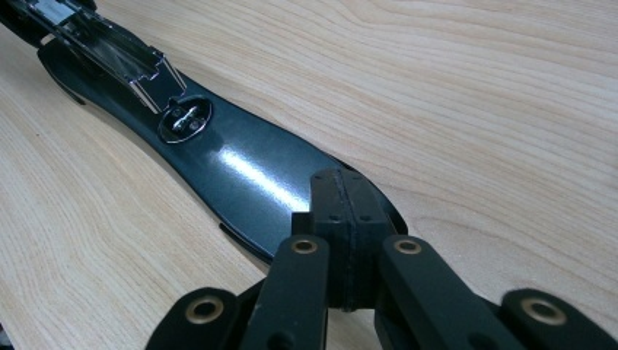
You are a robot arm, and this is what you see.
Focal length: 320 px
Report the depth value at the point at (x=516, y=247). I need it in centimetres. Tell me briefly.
Looks like 11.3 cm.

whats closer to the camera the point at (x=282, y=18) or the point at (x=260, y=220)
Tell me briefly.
the point at (x=260, y=220)

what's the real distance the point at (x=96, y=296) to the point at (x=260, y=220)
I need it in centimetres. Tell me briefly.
Best guess: 7.7 cm.

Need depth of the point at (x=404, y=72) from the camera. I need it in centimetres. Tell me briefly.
The depth is 16.2 cm.

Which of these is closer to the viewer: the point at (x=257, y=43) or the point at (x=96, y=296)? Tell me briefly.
I'd say the point at (x=96, y=296).

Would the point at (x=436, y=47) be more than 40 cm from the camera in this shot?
No.

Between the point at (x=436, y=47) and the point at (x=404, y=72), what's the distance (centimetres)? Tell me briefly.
Just about 2.4 cm.

